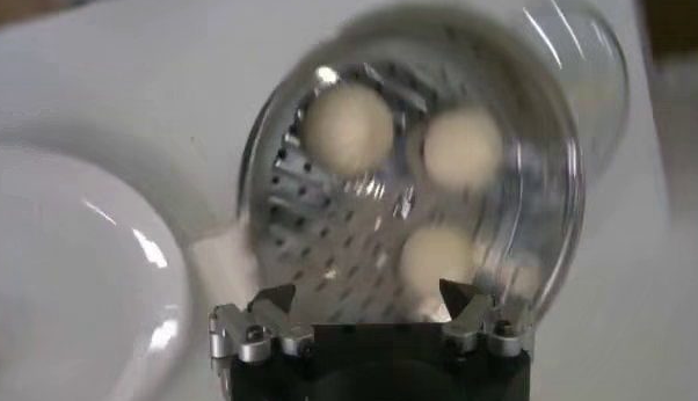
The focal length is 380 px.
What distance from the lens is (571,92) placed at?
0.584m

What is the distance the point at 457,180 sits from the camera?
1.146 feet

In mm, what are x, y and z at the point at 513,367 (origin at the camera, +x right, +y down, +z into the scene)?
(61, 62, 138)

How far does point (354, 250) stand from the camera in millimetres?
351

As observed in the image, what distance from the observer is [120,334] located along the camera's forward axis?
435 millimetres

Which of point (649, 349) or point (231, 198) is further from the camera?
point (649, 349)

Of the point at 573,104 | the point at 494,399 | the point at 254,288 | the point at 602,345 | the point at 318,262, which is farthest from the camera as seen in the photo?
the point at 602,345

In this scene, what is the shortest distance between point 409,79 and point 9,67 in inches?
15.42

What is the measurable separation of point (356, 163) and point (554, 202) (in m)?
0.198

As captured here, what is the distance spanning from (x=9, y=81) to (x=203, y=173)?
197 mm

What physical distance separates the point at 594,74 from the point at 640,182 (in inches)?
8.85

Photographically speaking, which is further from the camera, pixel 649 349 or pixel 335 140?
pixel 649 349

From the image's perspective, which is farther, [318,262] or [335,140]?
[318,262]

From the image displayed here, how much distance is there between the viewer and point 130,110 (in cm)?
42.0

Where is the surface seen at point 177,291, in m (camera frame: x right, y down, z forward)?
(-0.194, 0.103, 0.434)

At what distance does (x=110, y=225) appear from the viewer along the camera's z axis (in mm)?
417

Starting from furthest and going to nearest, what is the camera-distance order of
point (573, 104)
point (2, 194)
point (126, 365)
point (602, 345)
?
point (602, 345), point (573, 104), point (126, 365), point (2, 194)

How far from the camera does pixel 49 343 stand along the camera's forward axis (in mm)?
416

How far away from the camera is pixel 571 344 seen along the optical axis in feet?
2.130

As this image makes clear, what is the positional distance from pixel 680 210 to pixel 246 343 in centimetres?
87.8

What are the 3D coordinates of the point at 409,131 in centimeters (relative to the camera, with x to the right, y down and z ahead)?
(5.7, -6.5, 35.9)

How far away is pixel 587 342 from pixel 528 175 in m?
0.464

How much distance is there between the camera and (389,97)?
0.350 meters
